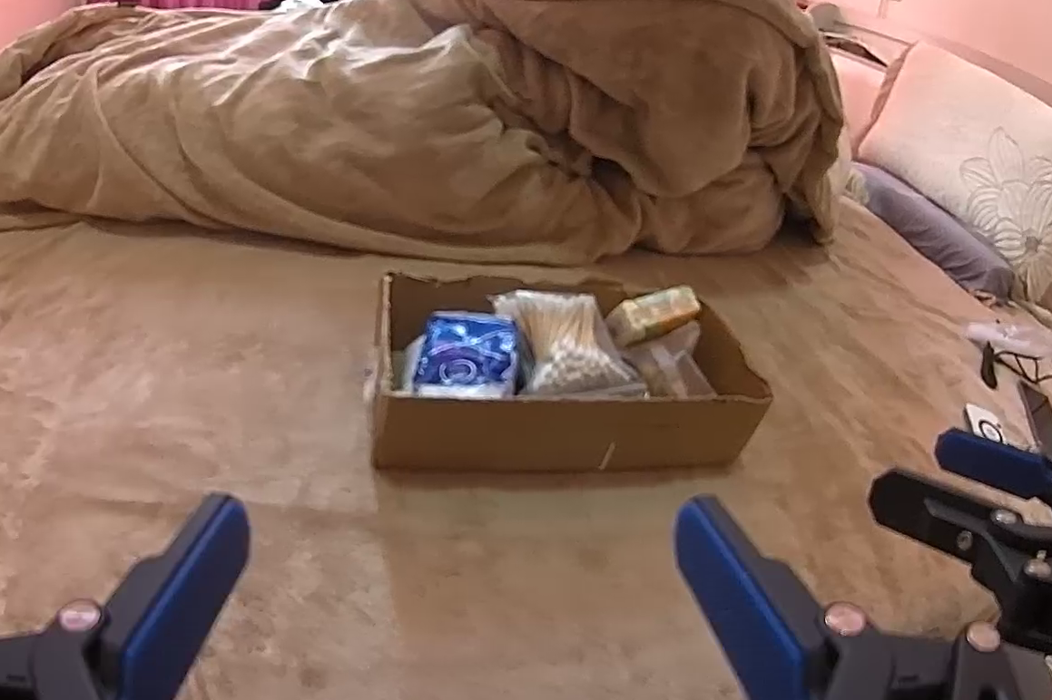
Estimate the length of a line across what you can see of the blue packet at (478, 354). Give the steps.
Actual size ≈ 6.2 cm
Endpoints: (417, 353), (521, 355)
Size in pixels = √((521 − 417)² + (355 − 353)²) = 104 px
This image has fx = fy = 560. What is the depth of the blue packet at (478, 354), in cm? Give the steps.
Distance = focal length × actual size ÷ size in pixels = 560 × 6.2 ÷ 104 = 33.4 cm
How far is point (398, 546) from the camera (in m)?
0.292
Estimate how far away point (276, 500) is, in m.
0.300
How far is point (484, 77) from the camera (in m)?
0.503
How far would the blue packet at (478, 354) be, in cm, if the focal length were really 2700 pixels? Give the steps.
Distance = focal length × actual size ÷ size in pixels = 2700 × 6.2 ÷ 104 = 161.0 cm
